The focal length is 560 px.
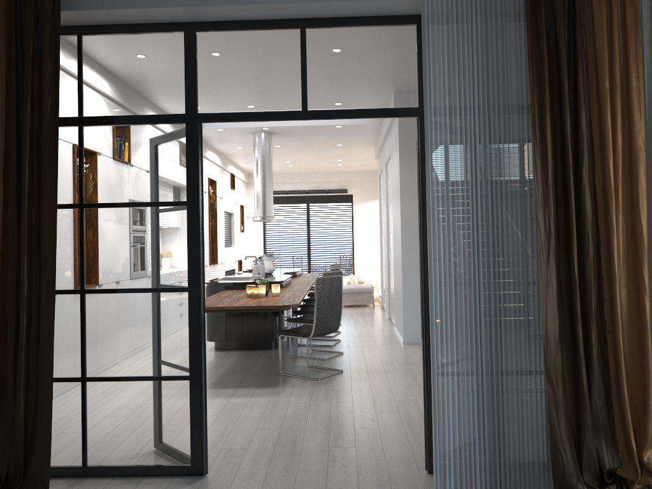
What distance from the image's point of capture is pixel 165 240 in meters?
3.37

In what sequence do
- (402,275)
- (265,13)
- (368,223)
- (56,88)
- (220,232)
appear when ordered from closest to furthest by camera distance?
(56,88), (265,13), (402,275), (220,232), (368,223)

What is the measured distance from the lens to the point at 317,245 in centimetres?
1607

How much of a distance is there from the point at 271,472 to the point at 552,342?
1783mm

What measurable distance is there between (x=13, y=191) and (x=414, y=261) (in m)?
5.30

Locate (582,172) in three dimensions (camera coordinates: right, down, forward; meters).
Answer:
(1.35, -0.30, 2.98)

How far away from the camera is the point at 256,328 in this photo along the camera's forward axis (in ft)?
23.3

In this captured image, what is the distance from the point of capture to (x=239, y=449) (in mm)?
3755

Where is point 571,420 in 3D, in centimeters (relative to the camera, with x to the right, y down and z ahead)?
(127, 99, 292)

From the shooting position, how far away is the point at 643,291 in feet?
9.60

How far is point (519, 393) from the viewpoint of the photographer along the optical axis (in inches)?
119

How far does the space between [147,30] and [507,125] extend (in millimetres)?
2176

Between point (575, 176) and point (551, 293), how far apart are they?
2.12 feet

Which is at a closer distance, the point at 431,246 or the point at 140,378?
the point at 431,246

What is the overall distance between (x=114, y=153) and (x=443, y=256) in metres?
2.03

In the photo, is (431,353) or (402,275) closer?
(431,353)

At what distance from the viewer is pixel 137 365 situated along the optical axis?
11.0 ft

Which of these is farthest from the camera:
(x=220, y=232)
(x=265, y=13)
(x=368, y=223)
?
(x=368, y=223)

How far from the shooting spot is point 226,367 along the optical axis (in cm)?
624

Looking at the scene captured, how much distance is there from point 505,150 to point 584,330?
1.04m

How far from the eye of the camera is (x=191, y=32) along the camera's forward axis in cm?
338

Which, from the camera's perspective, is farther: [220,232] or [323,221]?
[323,221]

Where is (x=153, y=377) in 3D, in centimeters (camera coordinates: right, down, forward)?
(-102, 88, 335)
